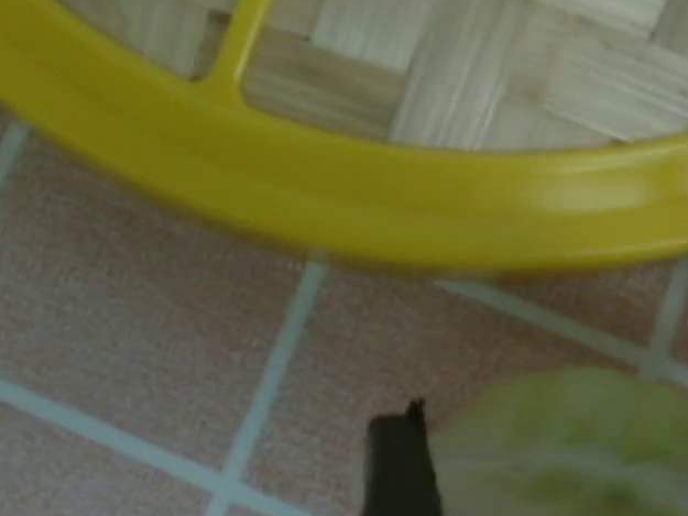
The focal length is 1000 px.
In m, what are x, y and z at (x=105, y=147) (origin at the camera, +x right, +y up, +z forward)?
(-0.031, 0.015, 0.129)

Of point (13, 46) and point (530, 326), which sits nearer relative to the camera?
point (13, 46)

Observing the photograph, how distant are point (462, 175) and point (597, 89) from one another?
3.0 centimetres

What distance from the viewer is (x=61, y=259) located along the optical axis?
145 millimetres

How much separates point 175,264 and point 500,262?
0.047m

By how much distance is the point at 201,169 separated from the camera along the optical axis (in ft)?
0.428

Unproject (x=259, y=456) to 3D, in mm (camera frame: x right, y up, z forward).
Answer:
(-12, -29, 144)

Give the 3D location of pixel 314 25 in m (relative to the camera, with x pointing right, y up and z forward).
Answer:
(-0.004, 0.034, 0.146)

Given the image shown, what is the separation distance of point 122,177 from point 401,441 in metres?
0.051

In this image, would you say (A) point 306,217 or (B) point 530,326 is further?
(B) point 530,326

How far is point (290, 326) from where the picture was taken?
148 mm

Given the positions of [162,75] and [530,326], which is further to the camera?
[530,326]

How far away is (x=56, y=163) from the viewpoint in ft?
0.480

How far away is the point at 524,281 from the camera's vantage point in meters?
0.153

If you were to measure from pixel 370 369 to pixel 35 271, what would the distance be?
0.169 ft

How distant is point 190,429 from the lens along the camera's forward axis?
0.144 meters

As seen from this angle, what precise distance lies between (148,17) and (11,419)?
6.2 centimetres

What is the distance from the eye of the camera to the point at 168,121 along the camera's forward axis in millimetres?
131

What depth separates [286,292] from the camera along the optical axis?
0.148m

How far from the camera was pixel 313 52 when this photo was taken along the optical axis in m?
0.145
